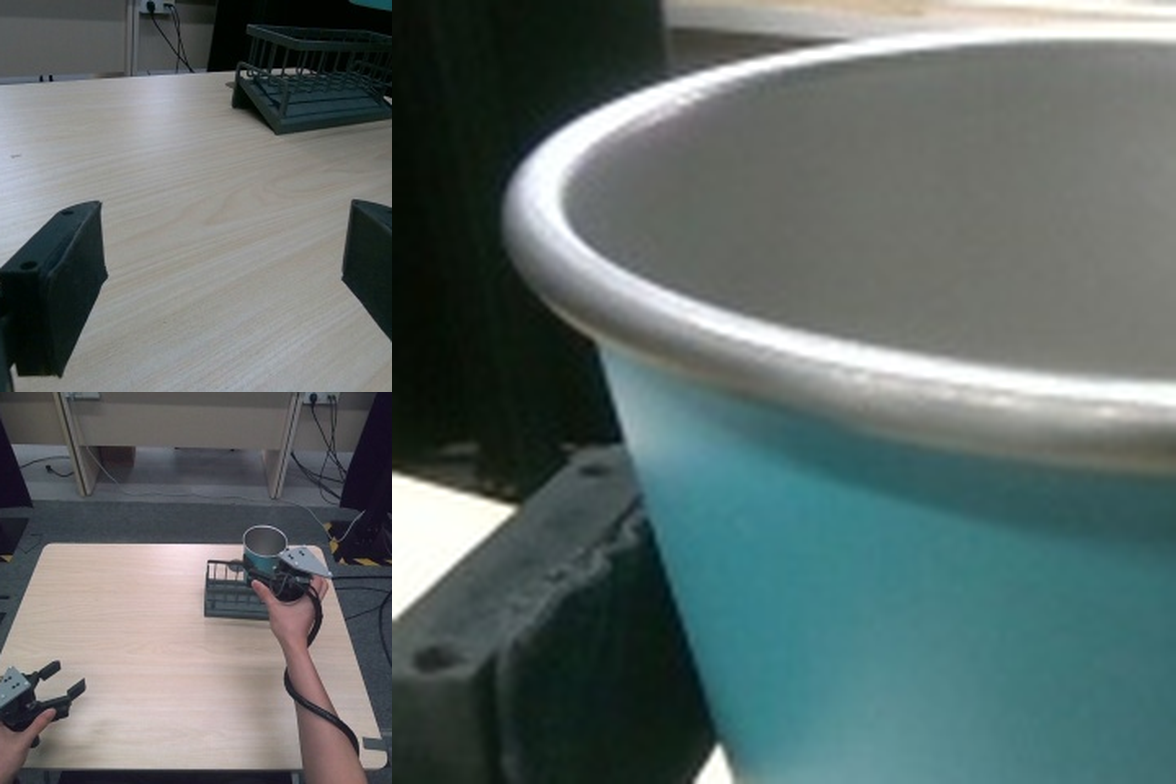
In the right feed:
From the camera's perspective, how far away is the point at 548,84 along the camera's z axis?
4.772 ft

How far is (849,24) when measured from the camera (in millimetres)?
1615

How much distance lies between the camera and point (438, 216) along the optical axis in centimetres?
153.5

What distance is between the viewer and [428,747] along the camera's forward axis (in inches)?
2.72

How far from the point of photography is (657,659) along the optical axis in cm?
8.3

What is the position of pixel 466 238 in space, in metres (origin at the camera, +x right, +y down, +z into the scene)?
(-0.358, -0.180, 1.525)

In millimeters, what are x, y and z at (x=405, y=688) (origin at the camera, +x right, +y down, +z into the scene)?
(-19, 15, 68)

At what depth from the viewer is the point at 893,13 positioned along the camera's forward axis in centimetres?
156.5

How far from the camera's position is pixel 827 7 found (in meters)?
1.63

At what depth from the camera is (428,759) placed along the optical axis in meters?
0.07

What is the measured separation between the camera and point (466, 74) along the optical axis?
1448 millimetres
